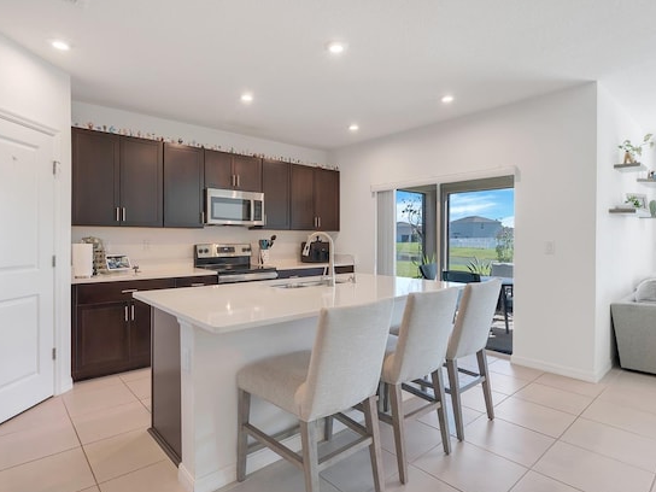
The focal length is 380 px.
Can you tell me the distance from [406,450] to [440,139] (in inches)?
130

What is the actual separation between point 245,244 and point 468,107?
296cm

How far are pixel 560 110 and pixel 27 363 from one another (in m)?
4.76

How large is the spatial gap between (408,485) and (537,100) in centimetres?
343

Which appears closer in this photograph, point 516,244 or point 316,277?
point 316,277

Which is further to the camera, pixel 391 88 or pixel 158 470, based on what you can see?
pixel 391 88

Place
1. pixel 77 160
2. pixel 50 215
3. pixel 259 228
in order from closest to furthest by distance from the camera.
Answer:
pixel 50 215 → pixel 77 160 → pixel 259 228

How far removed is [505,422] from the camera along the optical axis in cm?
260

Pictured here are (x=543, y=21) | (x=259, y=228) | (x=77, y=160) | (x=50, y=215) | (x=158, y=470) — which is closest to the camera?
(x=158, y=470)

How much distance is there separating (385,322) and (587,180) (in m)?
2.71

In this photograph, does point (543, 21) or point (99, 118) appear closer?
point (543, 21)

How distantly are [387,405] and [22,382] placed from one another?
2545mm

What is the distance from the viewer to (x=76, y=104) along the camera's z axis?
11.7 feet

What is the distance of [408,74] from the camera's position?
306cm

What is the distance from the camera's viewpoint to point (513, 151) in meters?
3.80

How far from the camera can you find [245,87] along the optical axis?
10.8 ft

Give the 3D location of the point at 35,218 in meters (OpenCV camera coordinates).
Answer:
(-2.10, -0.19, 2.65)

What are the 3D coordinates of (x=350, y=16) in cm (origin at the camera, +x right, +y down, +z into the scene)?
(13, -135, 225)

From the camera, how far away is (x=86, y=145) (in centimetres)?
336

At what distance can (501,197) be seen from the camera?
15.7 ft

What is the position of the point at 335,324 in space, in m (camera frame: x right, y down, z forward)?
(0.03, 0.31, 1.50)

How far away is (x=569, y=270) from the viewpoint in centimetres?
346

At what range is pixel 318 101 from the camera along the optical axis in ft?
12.1
